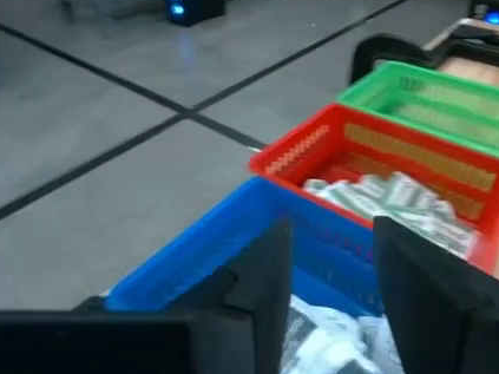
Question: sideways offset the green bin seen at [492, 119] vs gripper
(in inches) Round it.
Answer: 7 inches right, more or less.

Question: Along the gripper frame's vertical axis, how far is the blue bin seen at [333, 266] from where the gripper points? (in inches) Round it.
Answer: Go 3 inches down.

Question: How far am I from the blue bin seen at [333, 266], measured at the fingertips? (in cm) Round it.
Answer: I'd put it at 13 centimetres.

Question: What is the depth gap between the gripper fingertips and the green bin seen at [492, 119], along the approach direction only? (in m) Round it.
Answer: The green bin seen at [492, 119]: 0.25 metres.

